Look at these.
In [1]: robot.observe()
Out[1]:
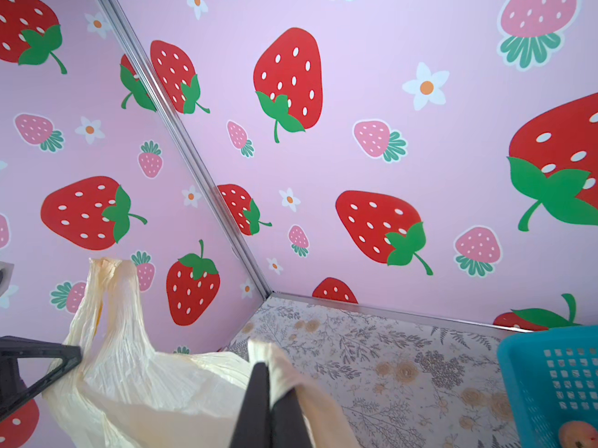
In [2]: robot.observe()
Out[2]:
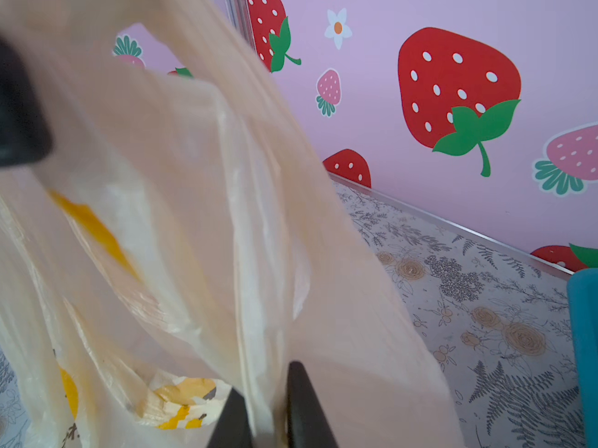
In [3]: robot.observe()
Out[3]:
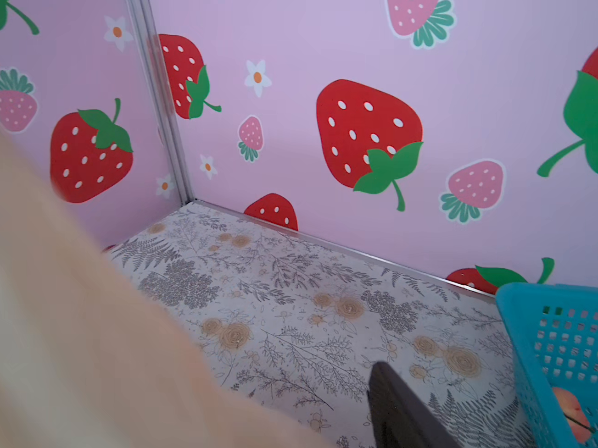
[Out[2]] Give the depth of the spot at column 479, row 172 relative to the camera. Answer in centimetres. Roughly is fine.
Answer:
I'd estimate 50 cm.
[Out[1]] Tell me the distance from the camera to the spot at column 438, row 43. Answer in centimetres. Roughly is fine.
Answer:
Looks like 42 cm.
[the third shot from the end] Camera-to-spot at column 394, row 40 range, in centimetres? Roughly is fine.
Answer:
The camera is 45 cm from the spot at column 394, row 40.
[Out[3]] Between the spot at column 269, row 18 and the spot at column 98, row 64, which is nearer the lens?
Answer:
The spot at column 269, row 18 is closest.
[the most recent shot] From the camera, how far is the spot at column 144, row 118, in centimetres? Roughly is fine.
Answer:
It's about 69 cm away.
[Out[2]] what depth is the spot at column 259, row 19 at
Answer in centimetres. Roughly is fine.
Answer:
That's 68 cm.
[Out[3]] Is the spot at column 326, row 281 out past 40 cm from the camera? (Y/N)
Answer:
Y
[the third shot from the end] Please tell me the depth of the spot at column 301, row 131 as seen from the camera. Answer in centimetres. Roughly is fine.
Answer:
64 cm from the camera.
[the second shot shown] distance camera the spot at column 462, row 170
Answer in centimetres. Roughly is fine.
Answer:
Roughly 52 cm.
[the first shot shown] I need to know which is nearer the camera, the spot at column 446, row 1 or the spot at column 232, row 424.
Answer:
The spot at column 232, row 424 is nearer the lens.
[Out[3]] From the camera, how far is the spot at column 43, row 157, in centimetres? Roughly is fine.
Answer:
54 cm.
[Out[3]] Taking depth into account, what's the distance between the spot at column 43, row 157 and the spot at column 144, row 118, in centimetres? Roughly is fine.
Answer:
Estimated: 22 cm.
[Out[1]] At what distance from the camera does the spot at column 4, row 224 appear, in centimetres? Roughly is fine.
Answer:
59 cm.
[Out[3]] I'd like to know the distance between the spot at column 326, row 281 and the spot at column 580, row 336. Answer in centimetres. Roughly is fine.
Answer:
roughly 30 cm
